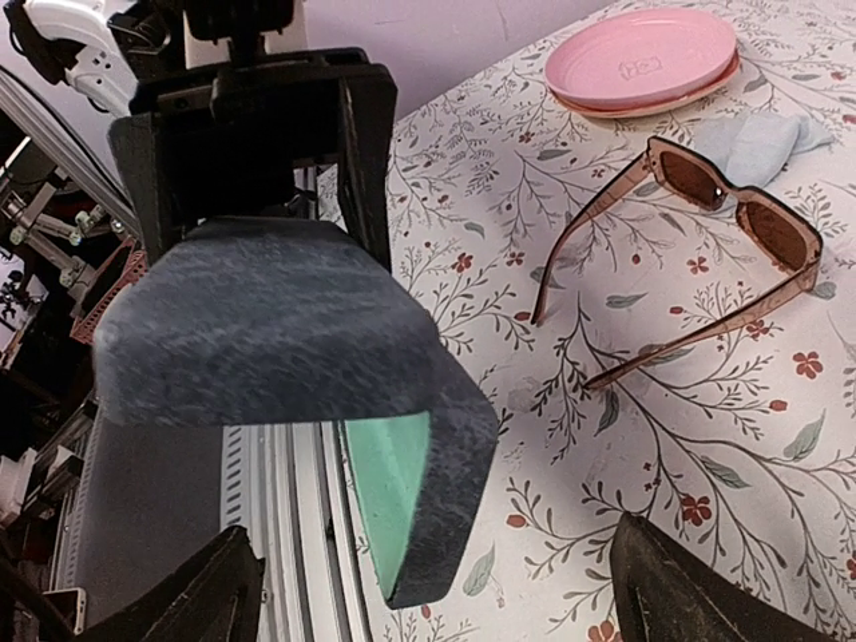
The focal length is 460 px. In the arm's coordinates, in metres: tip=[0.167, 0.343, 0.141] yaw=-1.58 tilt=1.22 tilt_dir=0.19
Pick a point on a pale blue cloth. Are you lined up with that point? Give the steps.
Pale blue cloth: pixel (751, 146)
Where the gripper would land if lowered vertically: (435, 551)
Error right in the picture ≈ 0.196 m
Error up in the picture ≈ 0.231 m
Picture right, in the arm's axes = (cos(yaw), sin(yaw)) = (cos(-1.58), sin(-1.58)) = (-0.009, -1.000)
Picture up, in the arm's axes = (-sin(yaw), cos(yaw)) = (1.000, -0.009)
Move = error right × picture right + error up × picture up = 0.196 × (-0.009, -1.000) + 0.231 × (1.000, -0.009) = (0.229, -0.198) m
Goal = tip + move = (0.167, 0.343) + (0.229, -0.198) = (0.396, 0.145) m
Distance to move = √(0.229² + (-0.198)²) = 0.303 m
Lined up (within 0.02 m)? 0.303 ≥ 0.02, so no
